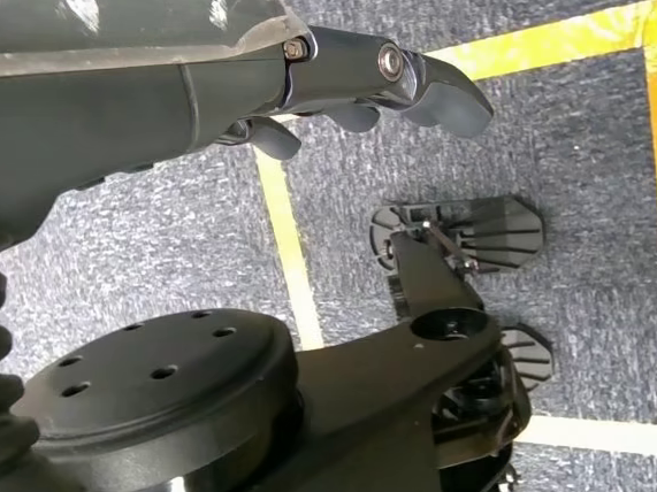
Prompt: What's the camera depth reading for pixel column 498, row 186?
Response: approximately 24.1 inches

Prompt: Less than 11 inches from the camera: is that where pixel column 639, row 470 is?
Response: no

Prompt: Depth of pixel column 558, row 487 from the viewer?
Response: approximately 27.2 inches

